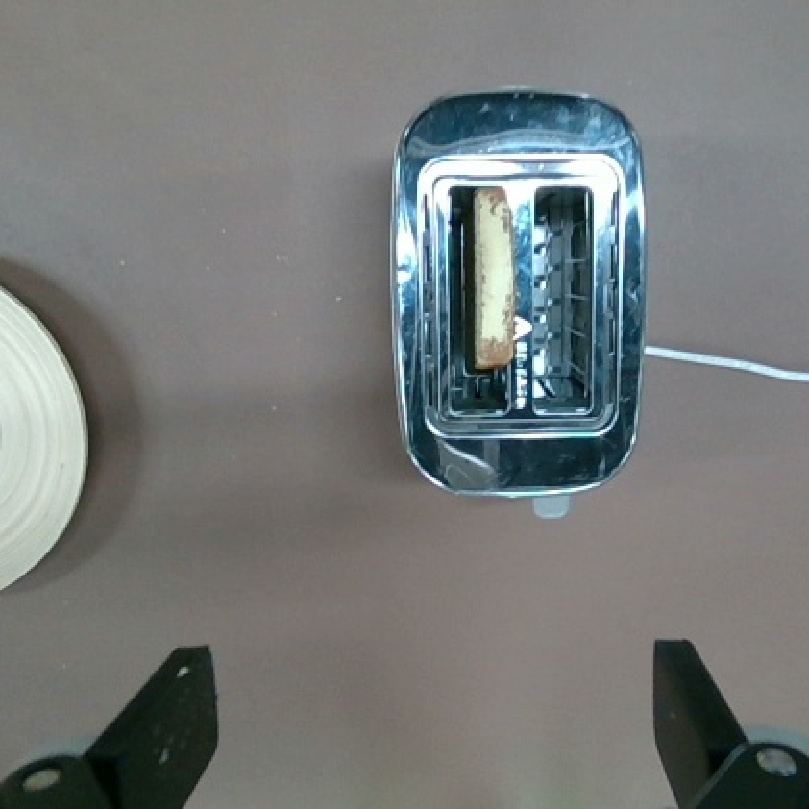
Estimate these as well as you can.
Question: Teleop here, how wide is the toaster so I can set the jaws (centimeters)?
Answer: about 15.5 cm

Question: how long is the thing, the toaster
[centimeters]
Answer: about 24.8 cm

